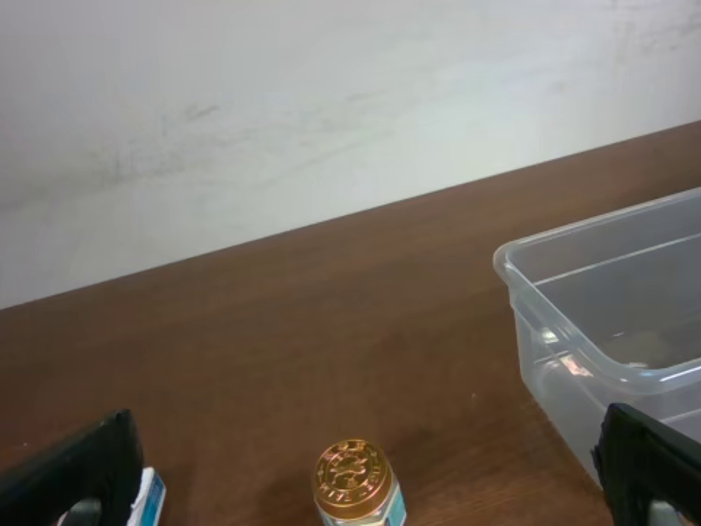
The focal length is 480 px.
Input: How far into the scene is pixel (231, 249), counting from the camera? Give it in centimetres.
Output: 61.5
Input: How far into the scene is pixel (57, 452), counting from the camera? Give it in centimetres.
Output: 7.6
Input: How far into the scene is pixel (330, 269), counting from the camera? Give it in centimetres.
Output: 51.5
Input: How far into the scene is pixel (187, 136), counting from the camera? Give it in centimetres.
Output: 55.8
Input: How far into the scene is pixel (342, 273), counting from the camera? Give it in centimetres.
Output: 50.4
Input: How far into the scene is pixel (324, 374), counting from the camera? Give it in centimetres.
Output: 37.2
